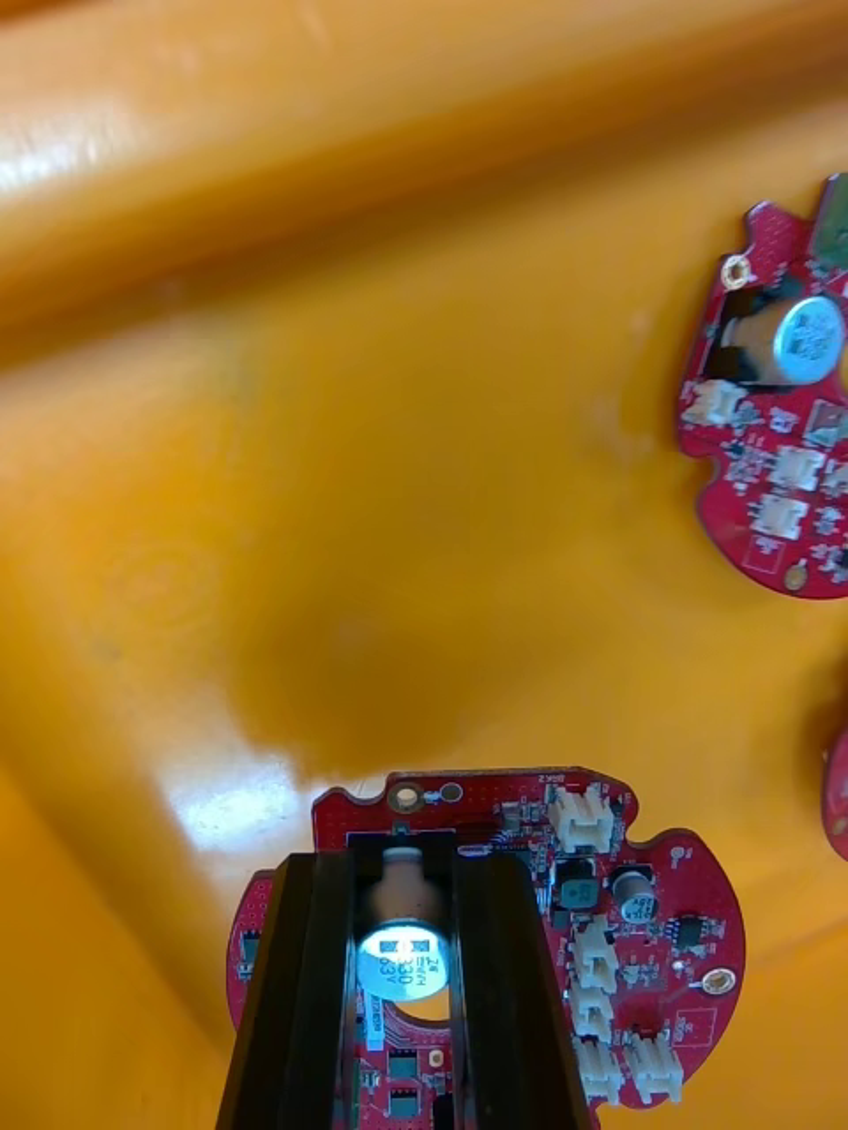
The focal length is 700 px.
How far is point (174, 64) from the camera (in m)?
0.11
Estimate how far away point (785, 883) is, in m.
0.23
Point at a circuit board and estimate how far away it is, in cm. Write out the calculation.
Location: (776, 497)
Edges: (762, 203), (762, 583)
Size in the image = 583 − 203 = 380 px
True size ≈ 7.9 cm
Depth = focal length × true size / size in the image = 700 × 7.9 / 380 = 14.6 cm
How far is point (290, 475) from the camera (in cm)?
13.9
